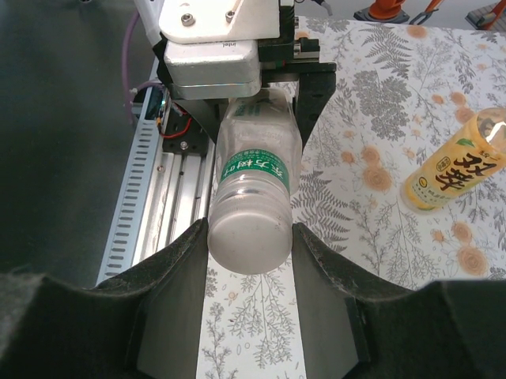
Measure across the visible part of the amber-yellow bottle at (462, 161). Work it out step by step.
Physical span ~ 5.7 cm
Edges: (445, 143), (481, 181)
Span in the image = sqrt((481 - 445)**2 + (181 - 143)**2) = 52 px
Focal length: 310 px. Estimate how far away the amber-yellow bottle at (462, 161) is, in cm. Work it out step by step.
Distance = focal length * physical span / span in the image = 310 * 5.7 / 52 = 34.0 cm
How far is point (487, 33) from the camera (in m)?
0.64
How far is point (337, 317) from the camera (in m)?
0.07
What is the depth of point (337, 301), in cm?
6.9
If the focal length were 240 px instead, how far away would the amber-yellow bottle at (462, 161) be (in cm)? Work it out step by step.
Distance = focal length * physical span / span in the image = 240 * 5.7 / 52 = 26.3 cm
